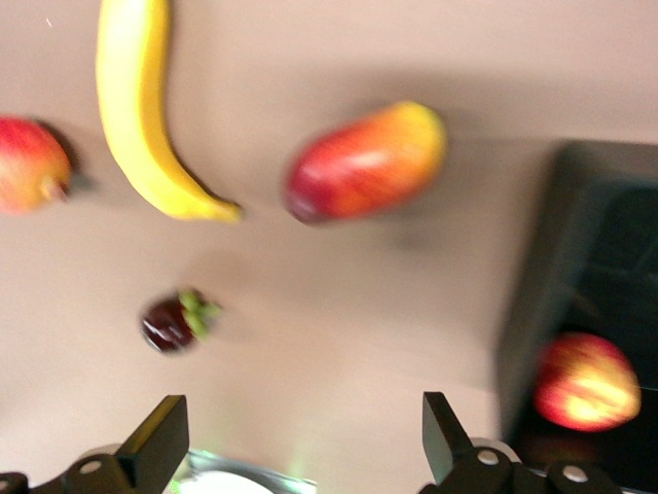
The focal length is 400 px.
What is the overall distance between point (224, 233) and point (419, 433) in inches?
12.67

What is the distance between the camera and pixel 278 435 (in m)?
0.53

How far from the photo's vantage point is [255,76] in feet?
0.97

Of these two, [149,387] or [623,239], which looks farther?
[149,387]

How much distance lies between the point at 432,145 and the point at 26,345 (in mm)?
597

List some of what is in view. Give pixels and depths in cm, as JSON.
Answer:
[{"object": "box", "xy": [535, 300], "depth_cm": 26.7}, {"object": "oblong red-yellow mango", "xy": [365, 162], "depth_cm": 25.4}, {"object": "banana", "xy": [144, 124], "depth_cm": 31.0}, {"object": "dark mangosteen", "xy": [176, 318], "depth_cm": 39.4}]

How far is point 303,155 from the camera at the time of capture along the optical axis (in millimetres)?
269

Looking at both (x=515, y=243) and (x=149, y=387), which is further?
(x=149, y=387)

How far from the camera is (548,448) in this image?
12.32 inches

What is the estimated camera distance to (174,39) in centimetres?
29.6

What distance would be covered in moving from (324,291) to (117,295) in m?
0.25

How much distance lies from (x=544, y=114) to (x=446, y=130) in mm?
64

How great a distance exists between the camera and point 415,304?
372 millimetres

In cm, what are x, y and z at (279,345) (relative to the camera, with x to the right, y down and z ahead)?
(-5.8, 10.3, 43.8)

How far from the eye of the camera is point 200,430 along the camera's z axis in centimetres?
56.1

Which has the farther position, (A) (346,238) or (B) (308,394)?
(B) (308,394)

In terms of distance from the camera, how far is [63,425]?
63.9 centimetres

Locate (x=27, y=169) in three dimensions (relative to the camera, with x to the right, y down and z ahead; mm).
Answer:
(-249, -67, 322)
